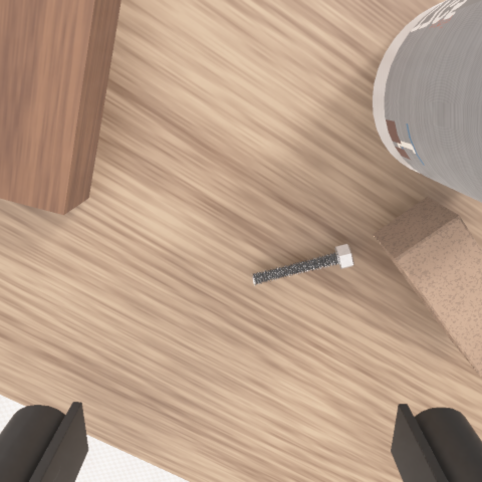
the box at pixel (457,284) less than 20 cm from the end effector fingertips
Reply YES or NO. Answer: YES.
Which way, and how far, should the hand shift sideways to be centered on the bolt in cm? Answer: Should be 2.7 cm to the right.
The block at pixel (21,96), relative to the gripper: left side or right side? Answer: Hmm, left.
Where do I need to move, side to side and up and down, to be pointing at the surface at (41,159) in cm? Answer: Shift 7.0 cm to the left and 4.4 cm up.
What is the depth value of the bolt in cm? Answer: I'd say 18.1 cm.
